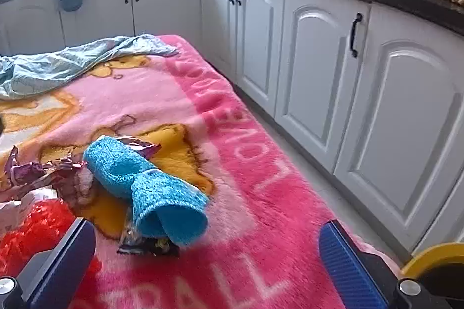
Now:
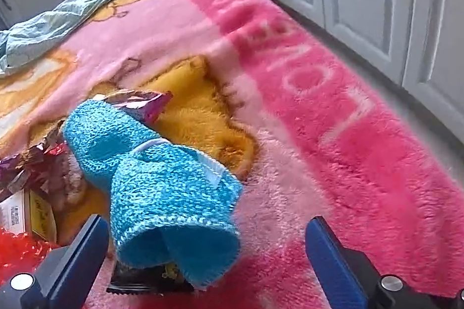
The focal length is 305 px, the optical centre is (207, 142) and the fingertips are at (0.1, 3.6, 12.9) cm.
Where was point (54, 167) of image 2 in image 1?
[71, 178]
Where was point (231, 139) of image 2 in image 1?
[198, 180]
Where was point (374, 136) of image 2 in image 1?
[288, 187]
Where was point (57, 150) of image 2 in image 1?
[79, 165]
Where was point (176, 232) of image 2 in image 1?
[171, 216]
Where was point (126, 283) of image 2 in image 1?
[130, 248]
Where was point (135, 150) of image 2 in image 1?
[144, 172]
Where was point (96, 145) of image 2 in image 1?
[116, 165]
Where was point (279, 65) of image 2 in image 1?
[234, 140]
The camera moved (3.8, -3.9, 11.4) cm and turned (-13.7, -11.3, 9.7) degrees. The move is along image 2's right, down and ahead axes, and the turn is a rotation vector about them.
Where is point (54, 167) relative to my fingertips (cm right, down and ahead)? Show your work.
Same point in image 1: (71, 178)
Lens distortion: noticeable, but triangulation still works here
Without the rotation = (71, 178) rotated by (13.7, 11.3, -9.7) degrees = (140, 121)
Disparity in x = 140 - 54 = 86 px
Pixels from centre = 140 - 207 = -67 px
Depth = (focal length × move right - pixels from centre × move ahead) / disparity = (305 × 3.8 - (-67) × 11.4) / 86 = (1159 - (-763.8)) / 86 = 1922.8 / 86 = 22.4 cm
Right of the camera ≈ -12.4 cm
Down from the camera ≈ 2.0 cm
Offset = (right, down, depth) - fingertips = (-12.4, 2.0, 22.4) - (0.1, 3.6, 12.9) = (-12.5, -1.6, 9.5) cm
Between the fingers? no
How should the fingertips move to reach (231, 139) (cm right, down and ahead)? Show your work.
Same point in image 1: (198, 180)
Lens distortion: small
Without the rotation = (198, 180) rotated by (13.7, 11.3, -9.7) degrees = (259, 103)
Disparity in y = 103 - 139 = -36 px
Pixels from centre = 103 - 142 = -39 px
Depth = (focal length × move down - pixels from centre × move ahead) / disparity = (305 × (-3.9) - (-39) × 11.4) / (-36) = (-1189.5 - (-444.6)) / (-36) = -744.9 / (-36) = 20.7 cm
Right of the camera = (x - centre x) × depth / focal length = (231 - 207) × 20.7 / 305 = 1.6 cm
Down from the camera = (y - centre y) × depth / focal length = (139 - 142) × 20.7 / 305 = -0.2 cm
Offset = (right, down, depth) - fingertips = (1.6, -0.2, 20.7) - (0.1, 3.6, 12.9) = (1.5, -3.8, 7.8) cm
Between the fingers? no
